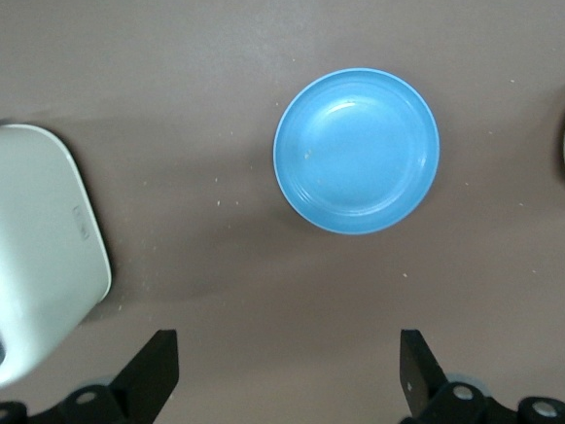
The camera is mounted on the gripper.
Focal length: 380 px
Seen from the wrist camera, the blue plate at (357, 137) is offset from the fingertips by 6 cm right.
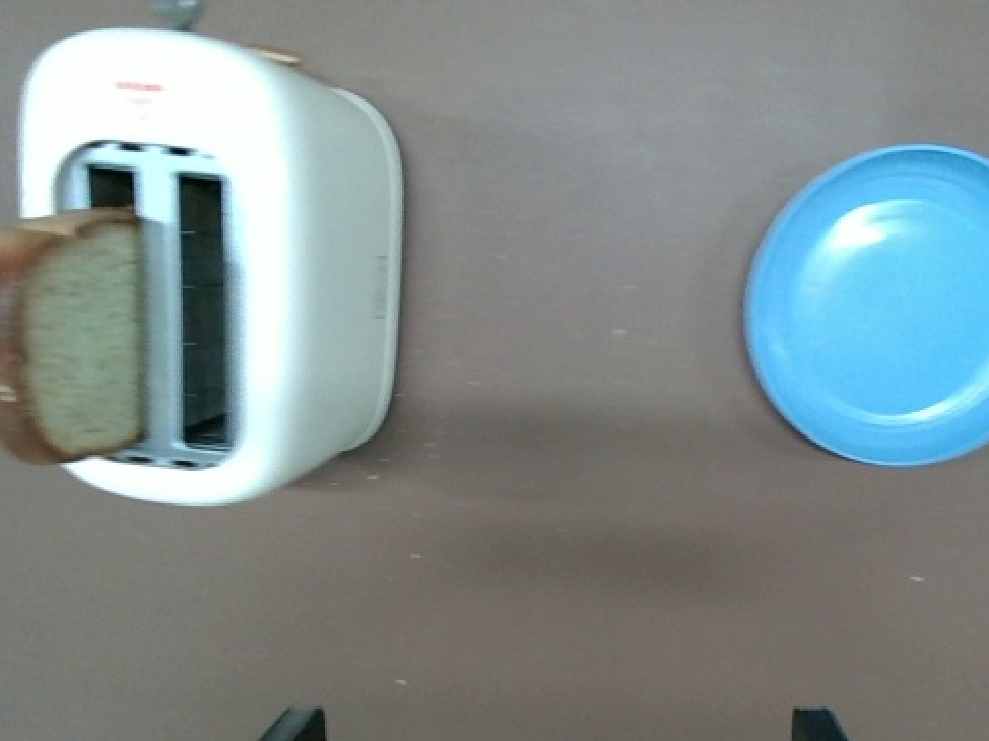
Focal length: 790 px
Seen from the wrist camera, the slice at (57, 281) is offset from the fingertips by 22 cm left.
